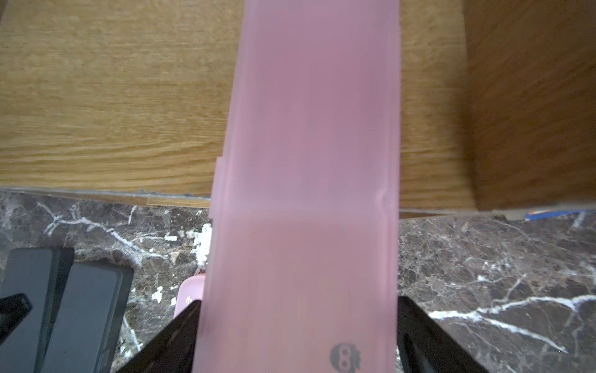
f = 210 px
straight-line distance the shelf @ (97, 112) to the pink case @ (303, 194)	13.4 cm
foreground pick, the shelf @ (97, 112) vs the pink case @ (303, 194)	The pink case
more distant: point (205, 263) or point (355, 70)	Point (205, 263)
distance from camera to point (192, 49)	12.3 cm
depth to point (76, 108)	12.5 cm
depth of point (142, 97)	12.2 cm
sensor-to-point (474, 143) distance	9.9 cm
